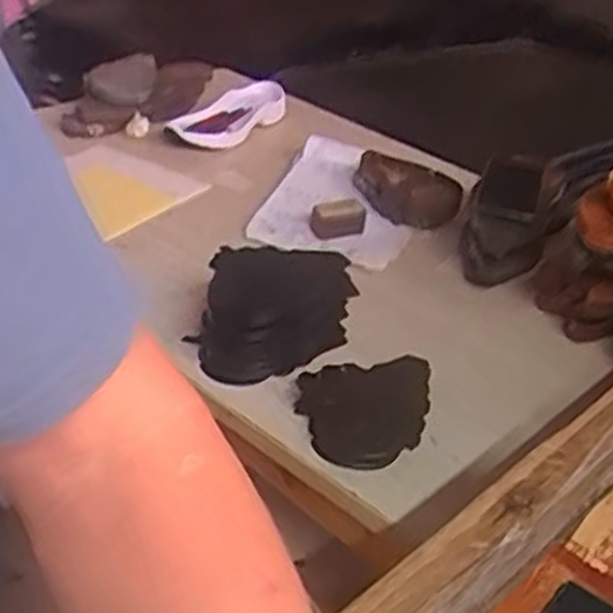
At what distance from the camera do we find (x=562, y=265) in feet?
3.159

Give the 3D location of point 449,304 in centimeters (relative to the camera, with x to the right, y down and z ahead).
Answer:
(17.0, -0.3, 99.5)

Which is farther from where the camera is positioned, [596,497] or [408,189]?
[408,189]

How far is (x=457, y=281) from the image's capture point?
3.442 feet

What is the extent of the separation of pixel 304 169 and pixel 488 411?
21.90 inches

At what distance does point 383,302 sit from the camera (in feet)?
3.133

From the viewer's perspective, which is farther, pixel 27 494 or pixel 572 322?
pixel 572 322

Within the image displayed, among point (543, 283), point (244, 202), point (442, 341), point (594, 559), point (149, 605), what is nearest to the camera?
point (149, 605)

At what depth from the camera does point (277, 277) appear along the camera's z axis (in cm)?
85.1

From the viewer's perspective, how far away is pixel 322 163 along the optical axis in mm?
1275

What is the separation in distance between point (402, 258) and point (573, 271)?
0.225 meters

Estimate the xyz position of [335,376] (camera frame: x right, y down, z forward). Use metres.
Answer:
(0.029, 0.070, 0.826)

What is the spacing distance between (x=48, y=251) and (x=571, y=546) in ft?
1.070

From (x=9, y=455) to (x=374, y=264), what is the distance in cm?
74.8

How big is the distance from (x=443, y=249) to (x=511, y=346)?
200mm

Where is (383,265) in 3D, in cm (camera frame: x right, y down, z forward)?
(9.6, -5.1, 103.6)

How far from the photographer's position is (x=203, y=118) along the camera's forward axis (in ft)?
4.450

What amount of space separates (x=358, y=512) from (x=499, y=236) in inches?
16.42

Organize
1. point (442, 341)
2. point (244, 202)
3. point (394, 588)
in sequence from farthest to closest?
point (244, 202), point (442, 341), point (394, 588)

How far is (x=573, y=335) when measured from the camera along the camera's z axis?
0.952m

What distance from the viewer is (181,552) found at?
0.296 m

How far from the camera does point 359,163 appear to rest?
123.9cm

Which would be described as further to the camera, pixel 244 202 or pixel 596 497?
pixel 244 202
